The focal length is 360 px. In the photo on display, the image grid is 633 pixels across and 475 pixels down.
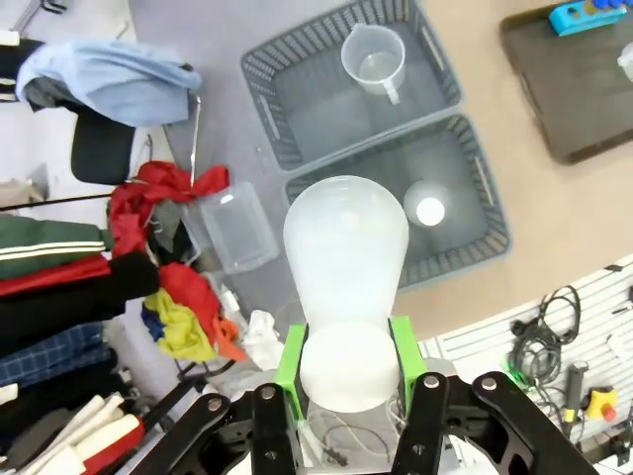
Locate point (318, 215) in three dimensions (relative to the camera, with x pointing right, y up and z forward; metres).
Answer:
(0.000, 0.015, 0.191)

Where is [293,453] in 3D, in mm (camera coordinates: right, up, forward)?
(-7, -54, 81)

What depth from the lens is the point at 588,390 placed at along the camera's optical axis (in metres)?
0.70

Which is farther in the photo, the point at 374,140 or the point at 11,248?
the point at 11,248

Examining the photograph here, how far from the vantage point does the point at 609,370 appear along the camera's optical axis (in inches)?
26.79

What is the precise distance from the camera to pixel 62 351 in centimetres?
91.4

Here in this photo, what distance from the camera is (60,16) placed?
182.6 cm

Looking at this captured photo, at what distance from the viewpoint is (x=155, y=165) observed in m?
1.60

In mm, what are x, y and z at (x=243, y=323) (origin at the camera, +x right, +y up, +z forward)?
(-364, -386, 1682)

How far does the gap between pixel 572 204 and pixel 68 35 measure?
2986 mm

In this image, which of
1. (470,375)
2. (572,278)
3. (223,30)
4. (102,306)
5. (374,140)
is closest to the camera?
(374,140)

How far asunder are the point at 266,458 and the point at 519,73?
0.68 metres

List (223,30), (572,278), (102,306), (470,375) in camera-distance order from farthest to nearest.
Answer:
(223,30), (102,306), (470,375), (572,278)

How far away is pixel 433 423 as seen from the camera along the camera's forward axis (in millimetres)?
83

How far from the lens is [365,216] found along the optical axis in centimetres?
18.5

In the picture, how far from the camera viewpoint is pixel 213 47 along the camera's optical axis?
5.195 feet

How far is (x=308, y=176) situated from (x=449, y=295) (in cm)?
33.9

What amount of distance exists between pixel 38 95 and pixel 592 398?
222.1 centimetres

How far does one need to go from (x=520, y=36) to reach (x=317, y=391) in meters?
0.69

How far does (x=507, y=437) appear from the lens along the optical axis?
0.08 meters

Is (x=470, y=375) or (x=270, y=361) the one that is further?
(x=270, y=361)

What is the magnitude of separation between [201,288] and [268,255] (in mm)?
349

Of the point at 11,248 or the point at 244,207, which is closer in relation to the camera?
the point at 11,248
